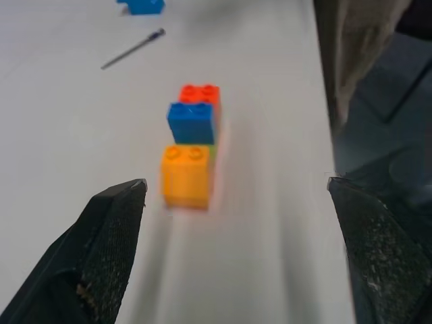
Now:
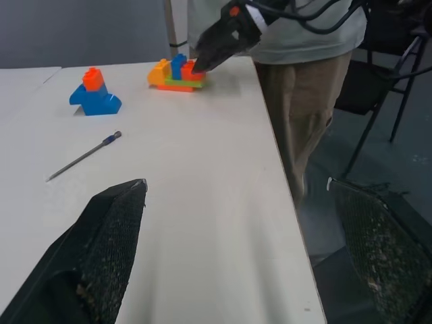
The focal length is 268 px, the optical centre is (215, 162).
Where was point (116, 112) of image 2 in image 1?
[159, 12]
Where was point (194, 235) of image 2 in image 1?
[228, 115]
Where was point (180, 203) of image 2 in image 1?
hidden
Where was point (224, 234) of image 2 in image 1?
[254, 116]
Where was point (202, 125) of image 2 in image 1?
[242, 24]
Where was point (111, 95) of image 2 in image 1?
out of view
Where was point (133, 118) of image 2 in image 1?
[175, 18]
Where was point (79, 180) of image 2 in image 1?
[127, 70]
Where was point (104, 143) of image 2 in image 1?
[148, 38]
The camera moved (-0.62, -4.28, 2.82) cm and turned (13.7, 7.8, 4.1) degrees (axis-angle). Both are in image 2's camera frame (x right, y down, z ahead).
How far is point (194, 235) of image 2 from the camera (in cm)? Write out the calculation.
In image 1: (228, 115)
Lens distortion: small
With the camera's turn undone = (228, 115) rotated by (-13.7, -7.8, -4.1) degrees = (190, 180)
Shift in y = 180 - 235 = -55 px
Pixels from centre = 180 - 162 = 18 px
Depth = (focal length × move down - pixels from centre × move ahead) / shift = (268 × (-4.28) - 18 × 2.82) / (-55) = (-1147.04 - 50.76) / (-55) = -1197.8 / (-55) = 21.8 cm
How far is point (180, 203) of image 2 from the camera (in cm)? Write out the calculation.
In image 1: hidden, so can't triangulate
Estimated depth ≈ 24.0 cm
